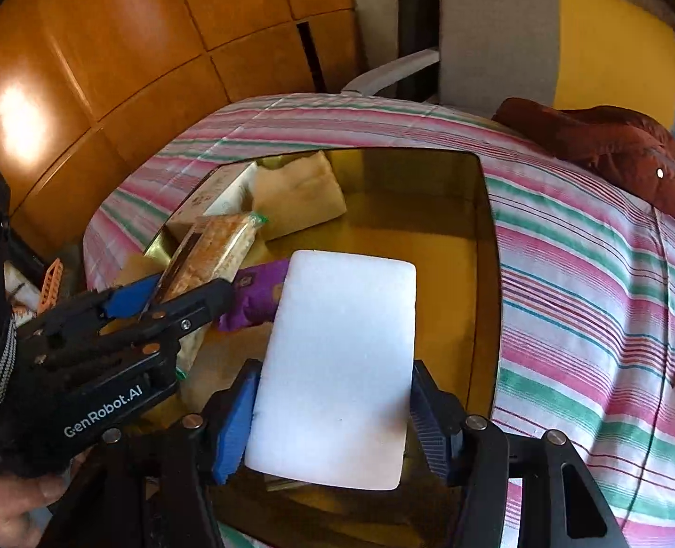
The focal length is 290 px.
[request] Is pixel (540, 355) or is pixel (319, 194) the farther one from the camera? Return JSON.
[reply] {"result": "pixel (319, 194)"}
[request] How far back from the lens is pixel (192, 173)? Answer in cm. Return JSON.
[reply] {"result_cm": 40.6}
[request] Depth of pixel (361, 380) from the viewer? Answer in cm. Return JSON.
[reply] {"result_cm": 10.1}
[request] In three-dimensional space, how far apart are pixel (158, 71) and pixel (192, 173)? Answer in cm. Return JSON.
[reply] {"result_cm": 49.1}
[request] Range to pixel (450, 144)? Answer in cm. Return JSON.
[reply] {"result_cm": 29.8}
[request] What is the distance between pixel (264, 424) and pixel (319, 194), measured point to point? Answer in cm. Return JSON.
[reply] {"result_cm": 18.2}
